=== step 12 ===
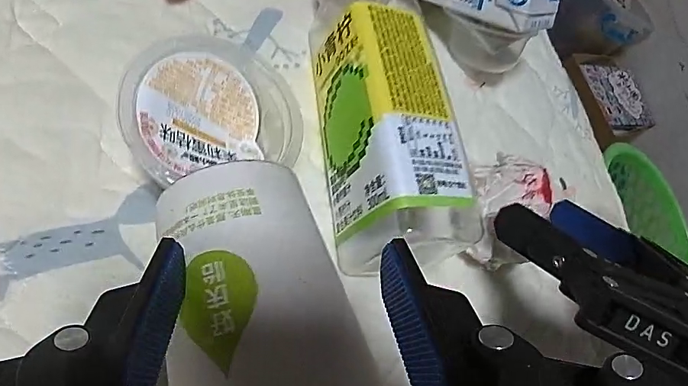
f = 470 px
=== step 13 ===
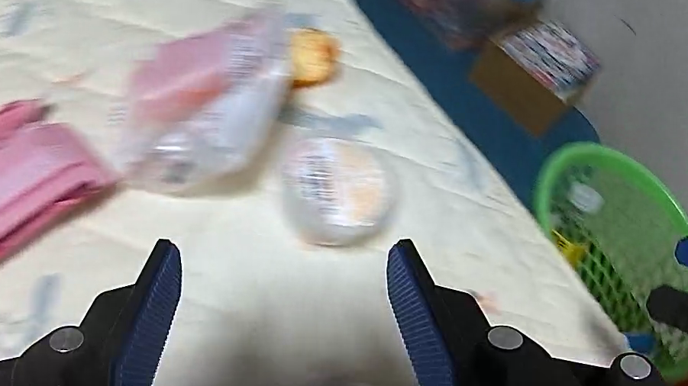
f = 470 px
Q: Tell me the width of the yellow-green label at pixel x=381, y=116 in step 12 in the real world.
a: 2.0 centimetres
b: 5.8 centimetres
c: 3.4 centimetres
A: b
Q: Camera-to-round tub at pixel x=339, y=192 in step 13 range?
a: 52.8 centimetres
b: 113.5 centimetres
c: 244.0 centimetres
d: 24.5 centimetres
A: d
